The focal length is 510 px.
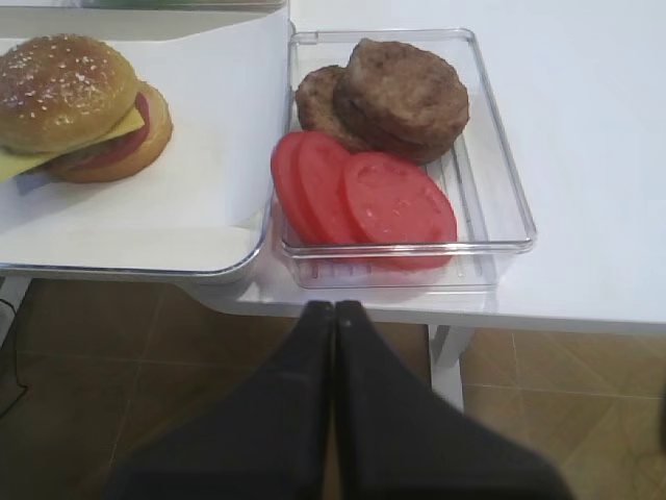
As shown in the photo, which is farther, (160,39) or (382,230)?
(160,39)

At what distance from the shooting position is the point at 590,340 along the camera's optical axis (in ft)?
3.515

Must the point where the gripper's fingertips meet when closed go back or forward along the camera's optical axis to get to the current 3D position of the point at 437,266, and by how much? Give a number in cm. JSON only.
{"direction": "forward", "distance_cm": 14.4}

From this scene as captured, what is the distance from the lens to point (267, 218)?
11.07 inches

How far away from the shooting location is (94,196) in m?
0.332

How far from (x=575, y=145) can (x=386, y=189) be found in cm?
15.3

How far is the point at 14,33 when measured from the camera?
0.416 metres

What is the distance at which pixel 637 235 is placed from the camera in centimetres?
30.9

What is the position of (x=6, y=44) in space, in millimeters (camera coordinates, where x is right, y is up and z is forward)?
(-266, 154, 413)

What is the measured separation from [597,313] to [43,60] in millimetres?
343

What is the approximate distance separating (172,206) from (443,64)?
0.633 feet

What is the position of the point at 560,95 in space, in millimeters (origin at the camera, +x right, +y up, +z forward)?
(165, 102, 376)

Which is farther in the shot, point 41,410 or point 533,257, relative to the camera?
point 41,410

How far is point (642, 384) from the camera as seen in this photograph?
1.024 meters

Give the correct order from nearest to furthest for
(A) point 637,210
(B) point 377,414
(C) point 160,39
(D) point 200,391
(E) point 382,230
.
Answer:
1. (B) point 377,414
2. (E) point 382,230
3. (A) point 637,210
4. (C) point 160,39
5. (D) point 200,391

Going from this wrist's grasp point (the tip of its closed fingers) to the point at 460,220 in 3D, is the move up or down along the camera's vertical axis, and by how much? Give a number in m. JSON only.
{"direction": "up", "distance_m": 0.034}

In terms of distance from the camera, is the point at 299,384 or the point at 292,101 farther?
the point at 292,101

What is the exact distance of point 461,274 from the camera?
291 millimetres

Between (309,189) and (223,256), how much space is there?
0.205 ft

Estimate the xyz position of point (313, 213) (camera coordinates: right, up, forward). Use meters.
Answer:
(-0.012, 0.011, 0.264)

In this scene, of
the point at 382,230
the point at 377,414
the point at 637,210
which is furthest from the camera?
the point at 637,210

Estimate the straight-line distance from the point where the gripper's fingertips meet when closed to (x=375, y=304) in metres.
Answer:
0.163

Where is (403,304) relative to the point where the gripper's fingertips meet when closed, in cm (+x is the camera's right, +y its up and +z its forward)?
(3.8, -1.4, 16.2)

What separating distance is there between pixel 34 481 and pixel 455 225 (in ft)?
3.627

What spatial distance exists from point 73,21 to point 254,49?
0.499 ft

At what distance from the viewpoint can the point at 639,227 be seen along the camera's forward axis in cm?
31.3

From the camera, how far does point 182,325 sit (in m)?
1.136
